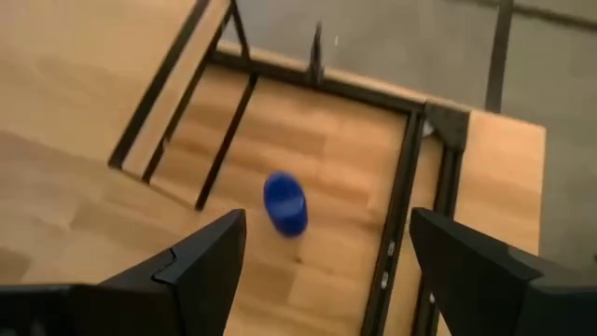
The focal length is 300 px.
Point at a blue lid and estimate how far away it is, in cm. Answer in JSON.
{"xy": [284, 201], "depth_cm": 31.5}
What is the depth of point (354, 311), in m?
0.351
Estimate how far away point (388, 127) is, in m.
0.428
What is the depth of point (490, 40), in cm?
155.6
